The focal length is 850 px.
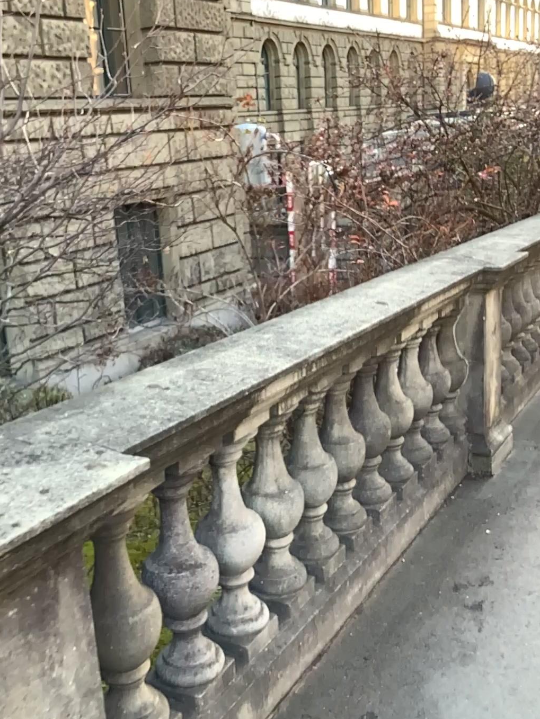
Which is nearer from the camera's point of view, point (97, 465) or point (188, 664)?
point (97, 465)

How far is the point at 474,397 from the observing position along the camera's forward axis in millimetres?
4244

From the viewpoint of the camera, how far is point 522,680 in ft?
8.61

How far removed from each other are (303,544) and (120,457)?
129cm

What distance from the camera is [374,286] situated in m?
3.35

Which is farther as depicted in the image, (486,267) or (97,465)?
(486,267)

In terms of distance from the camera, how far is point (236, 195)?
3.36 m

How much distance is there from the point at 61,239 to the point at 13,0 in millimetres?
605

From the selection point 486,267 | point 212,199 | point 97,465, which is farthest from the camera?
point 486,267

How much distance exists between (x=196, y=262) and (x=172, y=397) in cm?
128

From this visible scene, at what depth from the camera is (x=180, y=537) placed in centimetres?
214

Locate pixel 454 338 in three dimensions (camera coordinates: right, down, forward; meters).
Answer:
(0.85, -0.10, 3.97)

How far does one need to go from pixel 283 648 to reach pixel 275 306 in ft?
6.34

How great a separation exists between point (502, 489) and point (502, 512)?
0.29m

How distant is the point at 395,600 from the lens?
3.08m

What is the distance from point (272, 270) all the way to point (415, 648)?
80.3 inches

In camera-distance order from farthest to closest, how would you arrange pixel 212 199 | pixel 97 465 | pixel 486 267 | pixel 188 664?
pixel 486 267
pixel 212 199
pixel 188 664
pixel 97 465

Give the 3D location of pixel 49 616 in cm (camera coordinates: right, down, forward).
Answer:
(-40, 46, 152)

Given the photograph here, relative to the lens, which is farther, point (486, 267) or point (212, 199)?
point (486, 267)

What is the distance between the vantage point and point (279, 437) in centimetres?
267

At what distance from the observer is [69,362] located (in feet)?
7.91

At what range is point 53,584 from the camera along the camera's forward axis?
1.52 metres

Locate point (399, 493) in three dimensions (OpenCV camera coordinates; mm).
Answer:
(525, 546, 3505)
